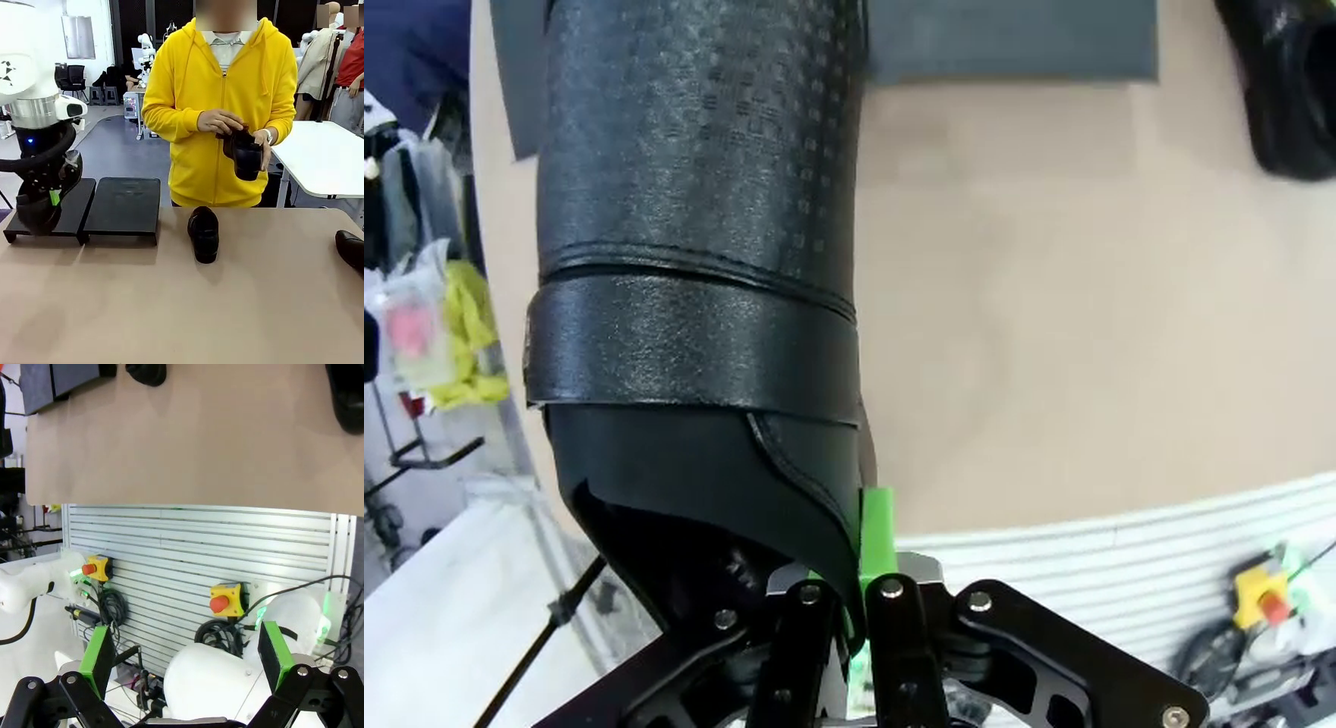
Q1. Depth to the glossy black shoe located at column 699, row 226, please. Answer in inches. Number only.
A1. 3.6

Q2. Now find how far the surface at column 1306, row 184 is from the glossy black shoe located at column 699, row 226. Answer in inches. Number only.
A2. 19.8

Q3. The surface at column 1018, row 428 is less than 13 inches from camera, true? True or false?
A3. False.

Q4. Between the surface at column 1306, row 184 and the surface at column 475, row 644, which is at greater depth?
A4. surface at column 475, row 644

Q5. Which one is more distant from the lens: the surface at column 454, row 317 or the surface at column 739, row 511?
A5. surface at column 454, row 317

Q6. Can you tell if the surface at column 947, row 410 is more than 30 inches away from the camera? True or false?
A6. False.

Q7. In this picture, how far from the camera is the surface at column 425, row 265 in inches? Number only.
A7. 45.5

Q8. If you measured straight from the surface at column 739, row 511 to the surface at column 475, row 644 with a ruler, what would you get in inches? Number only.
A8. 60.5

